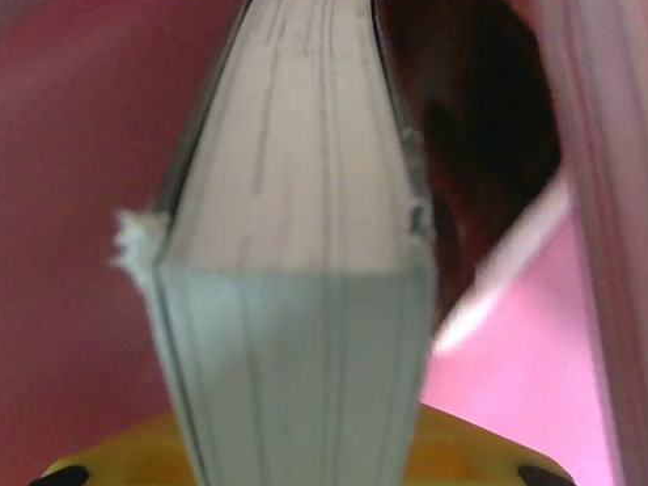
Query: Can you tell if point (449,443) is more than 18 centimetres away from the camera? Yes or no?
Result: No
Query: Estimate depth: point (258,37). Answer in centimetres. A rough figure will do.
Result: I'd say 7 centimetres.
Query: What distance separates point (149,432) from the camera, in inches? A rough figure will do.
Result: Around 3 inches.
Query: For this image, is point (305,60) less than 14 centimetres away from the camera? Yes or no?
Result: Yes
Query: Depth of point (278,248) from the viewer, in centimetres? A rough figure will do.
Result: Depth: 4 centimetres.
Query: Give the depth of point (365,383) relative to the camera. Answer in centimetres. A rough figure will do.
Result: Around 5 centimetres.
